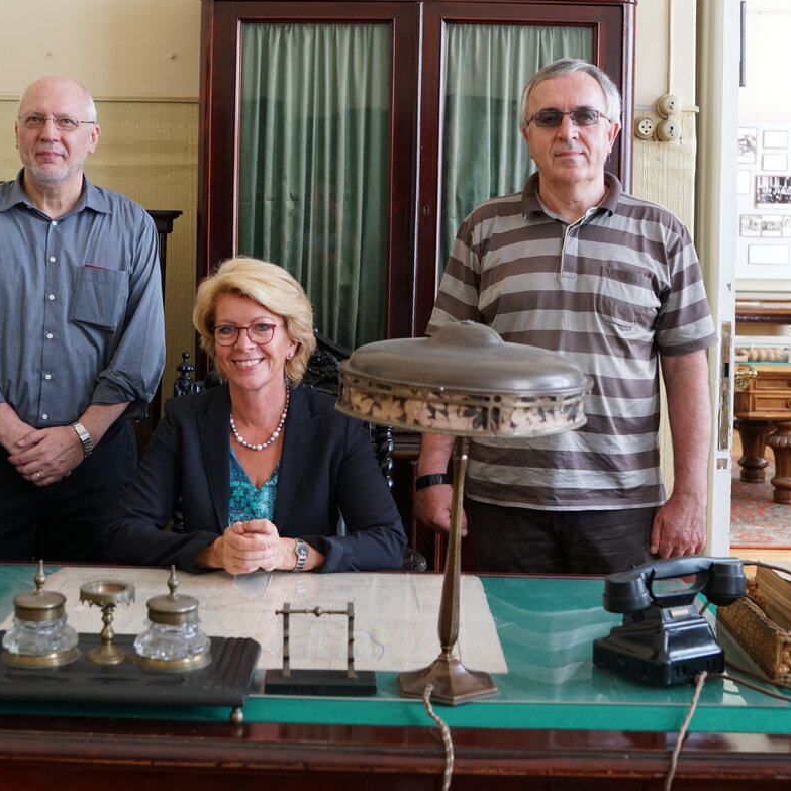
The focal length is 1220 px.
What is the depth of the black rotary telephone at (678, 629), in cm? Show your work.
Opposite edges: (603, 594), (745, 594)
Actual size parallel to the image plane: about 20.2 cm
Size in pixels = 745 - 603 = 142 px
Depth = focal length * actual size / size in pixels = 1220 * 20.2 / 142 = 173.5 cm
